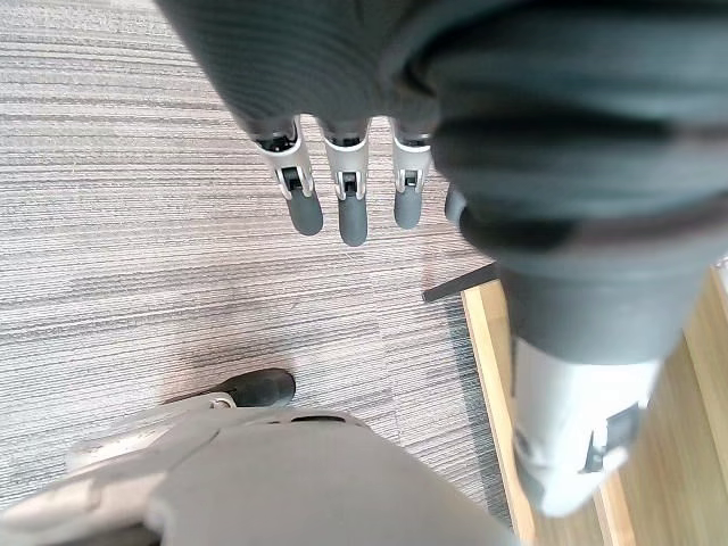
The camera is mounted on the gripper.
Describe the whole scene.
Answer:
A dark robotic hand with silvery finger joints reaches in from the top, with its thumb large and blurry on the right. Below it are a grey striped carpet and a pale grey shape with a dark rounded tip showing beside it. A light wooden structure stands at the lower right.
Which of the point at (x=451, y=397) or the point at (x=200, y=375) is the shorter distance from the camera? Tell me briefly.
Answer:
The point at (x=200, y=375), it seems.
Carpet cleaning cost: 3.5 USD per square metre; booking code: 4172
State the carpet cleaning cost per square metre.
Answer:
The carpet cleaning cost is 3.5 USD per square metre.
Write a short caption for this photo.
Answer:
Robot hand above a striped carpet
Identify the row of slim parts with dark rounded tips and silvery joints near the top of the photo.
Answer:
They are the fingers of a robotic hand.
